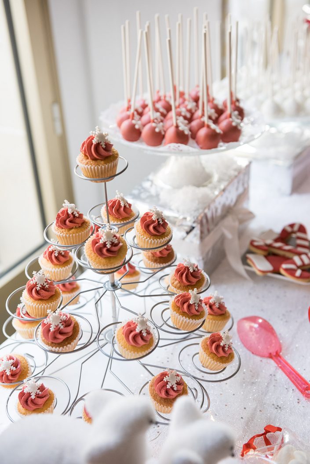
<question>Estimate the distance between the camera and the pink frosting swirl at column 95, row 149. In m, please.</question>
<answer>0.93 m</answer>
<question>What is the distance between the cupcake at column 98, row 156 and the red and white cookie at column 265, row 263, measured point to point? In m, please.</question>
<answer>0.49 m</answer>
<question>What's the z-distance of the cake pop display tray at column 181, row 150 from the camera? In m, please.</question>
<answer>1.19 m</answer>
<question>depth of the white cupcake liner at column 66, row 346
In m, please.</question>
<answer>0.96 m</answer>
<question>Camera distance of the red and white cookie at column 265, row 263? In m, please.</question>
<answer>1.29 m</answer>
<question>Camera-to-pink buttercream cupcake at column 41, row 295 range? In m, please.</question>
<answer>1.00 m</answer>
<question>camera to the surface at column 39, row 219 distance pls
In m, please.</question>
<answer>1.74 m</answer>
